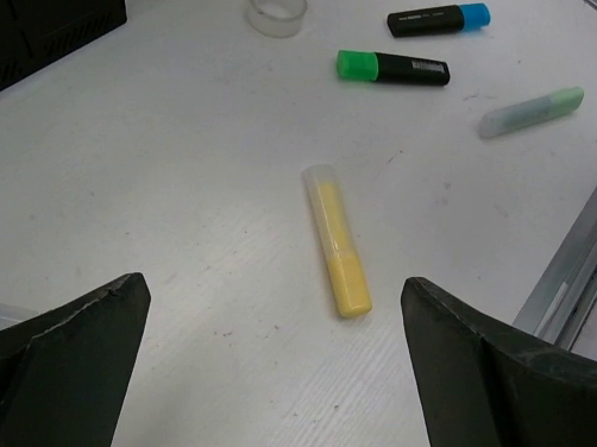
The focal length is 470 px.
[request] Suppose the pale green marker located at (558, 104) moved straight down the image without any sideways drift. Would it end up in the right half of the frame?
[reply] yes
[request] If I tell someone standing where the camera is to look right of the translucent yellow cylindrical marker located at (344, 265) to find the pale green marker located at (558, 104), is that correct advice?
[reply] yes
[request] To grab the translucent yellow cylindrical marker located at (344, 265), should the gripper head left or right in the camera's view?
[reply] right
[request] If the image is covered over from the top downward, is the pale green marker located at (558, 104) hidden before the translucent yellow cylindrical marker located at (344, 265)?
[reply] yes
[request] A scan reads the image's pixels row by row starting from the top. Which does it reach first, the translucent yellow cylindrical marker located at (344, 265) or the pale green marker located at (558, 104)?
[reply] the pale green marker
